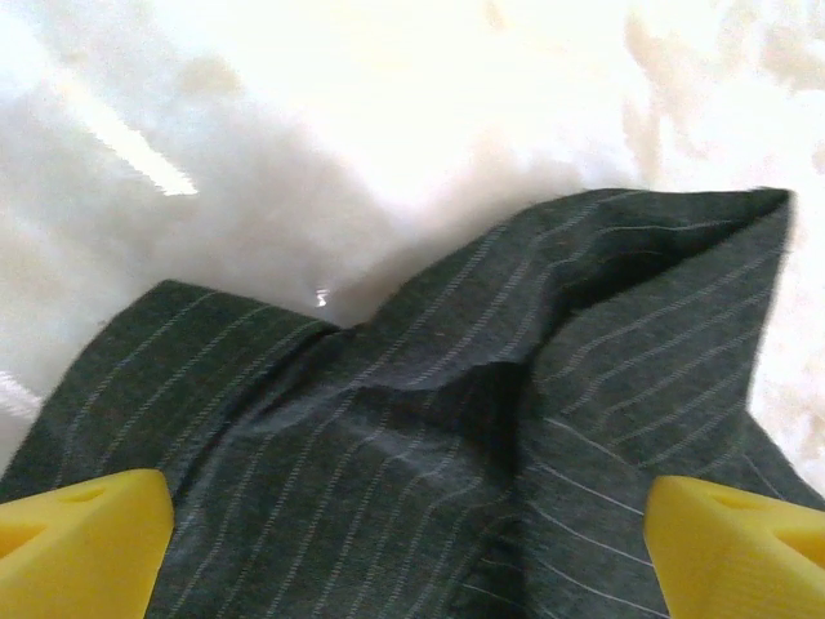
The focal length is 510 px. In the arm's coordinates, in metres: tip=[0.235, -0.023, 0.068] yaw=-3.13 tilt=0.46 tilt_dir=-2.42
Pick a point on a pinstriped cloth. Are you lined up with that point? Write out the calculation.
Pinstriped cloth: at (451, 457)
Spot straight below the gripper: (349, 417)
Error right in the picture ≈ 0.030 m
Error up in the picture ≈ -0.015 m
Picture right, in the arm's axes = (cos(yaw), sin(yaw)) = (cos(-3.13), sin(-3.13)) = (-1.000, -0.012)
Picture up, in the arm's axes = (-sin(yaw), cos(yaw)) = (0.012, -1.000)
Move = error right × picture right + error up × picture up = 0.030 × (-1.000, -0.012) + (-0.015) × (0.012, -1.000) = (-0.030, 0.015) m
New position = tip + move = (0.235, -0.023) + (-0.030, 0.015) = (0.205, -0.008) m
Distance to move = √((-0.030)² + 0.015²) = 0.034 m
Lined up (within 0.02 m)? 0.034 ≥ 0.02, so no
